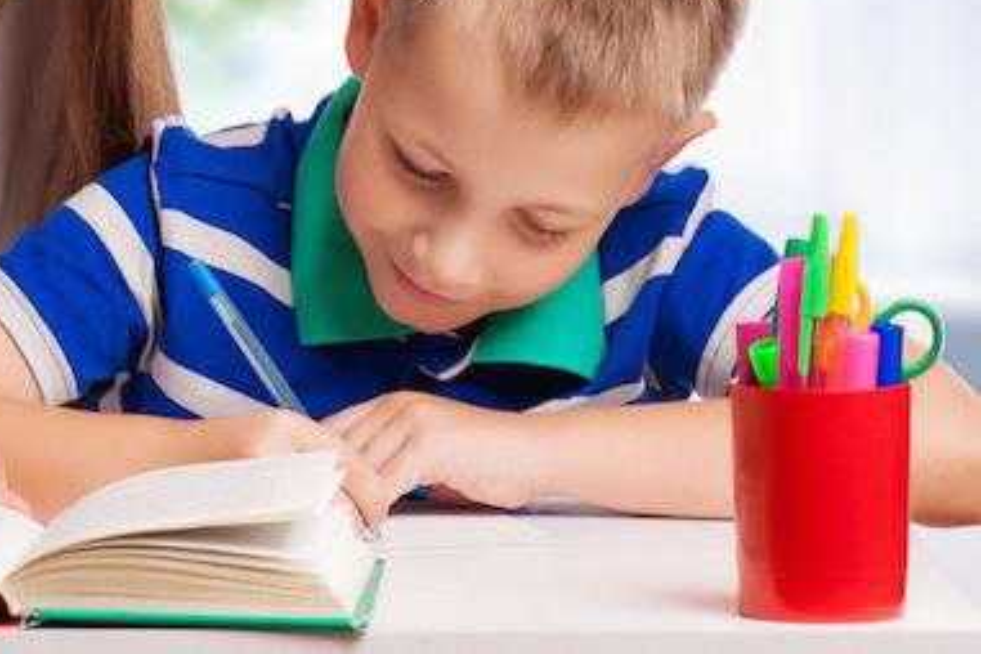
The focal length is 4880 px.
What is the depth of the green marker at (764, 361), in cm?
220.9
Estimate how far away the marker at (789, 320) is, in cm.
219.8
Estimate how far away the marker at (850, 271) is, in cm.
219.0
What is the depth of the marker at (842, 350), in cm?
218.8
